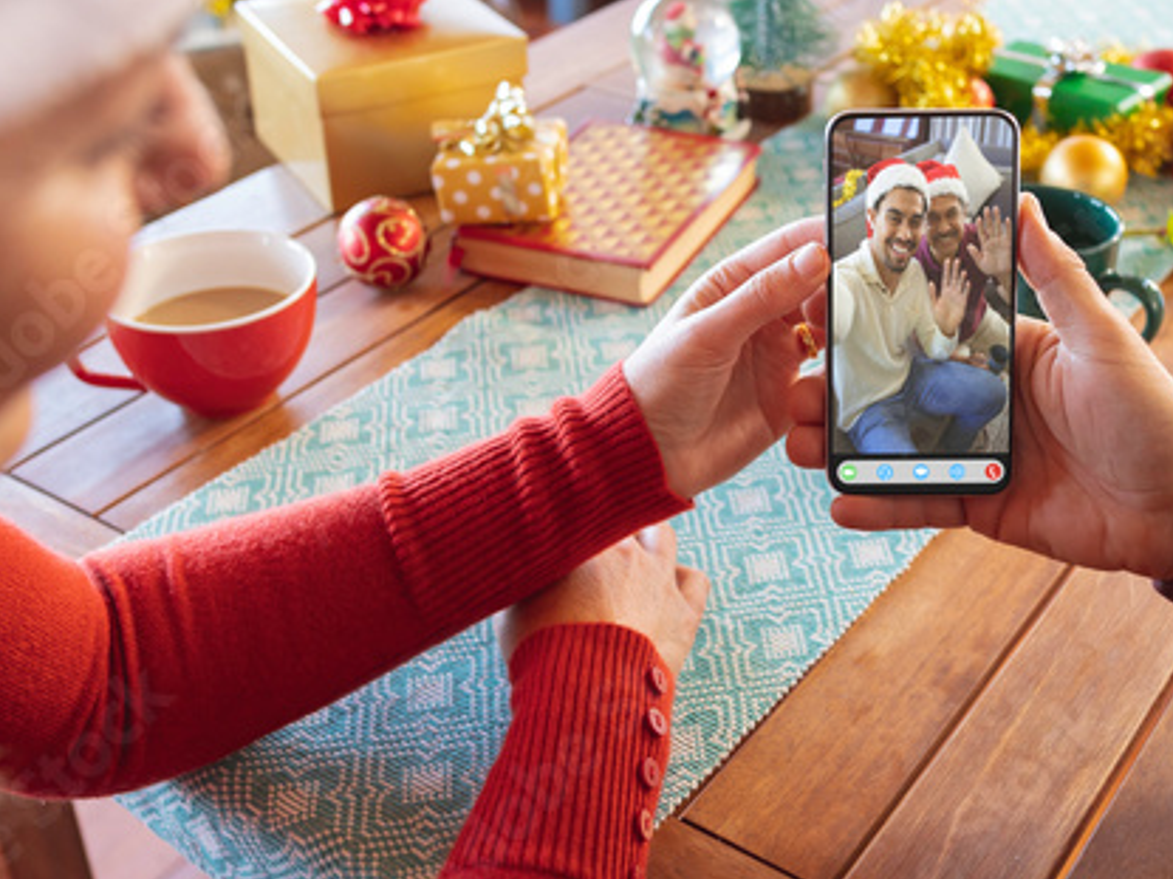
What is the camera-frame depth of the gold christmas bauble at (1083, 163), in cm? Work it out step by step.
Edge pixels: (1046, 156), (1128, 178)
True span across the view: about 6.2 cm
Span in the image = sqrt((1128 - 1046)^2 + (178 - 156)^2) = 85 px
Focal length: about 1470 px
Depth = focal length * true span / span in the image = 1470 * 6.2 / 85 = 107.2 cm
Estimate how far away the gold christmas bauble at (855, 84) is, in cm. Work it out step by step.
Edge pixels: (813, 105), (896, 92)
True span across the view: about 7.3 cm
Span in the image = sqrt((896 - 813)^2 + (105 - 92)^2) = 84 px
Depth = focal length * true span / span in the image = 1470 * 7.3 / 84 = 127.8 cm
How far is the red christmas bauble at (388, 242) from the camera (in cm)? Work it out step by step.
Edge pixels: (383, 195), (384, 288)
True span across the view: about 6.6 cm
Span in the image = sqrt((384 - 383)^2 + (288 - 195)^2) = 93 px
Depth = focal length * true span / span in the image = 1470 * 6.6 / 93 = 104.3 cm
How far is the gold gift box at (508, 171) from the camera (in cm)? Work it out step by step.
Edge pixels: (430, 169), (566, 169)
True span across the view: about 9.7 cm
Span in the image = 566 - 430 = 136 px
Depth = focal length * true span / span in the image = 1470 * 9.7 / 136 = 104.8 cm
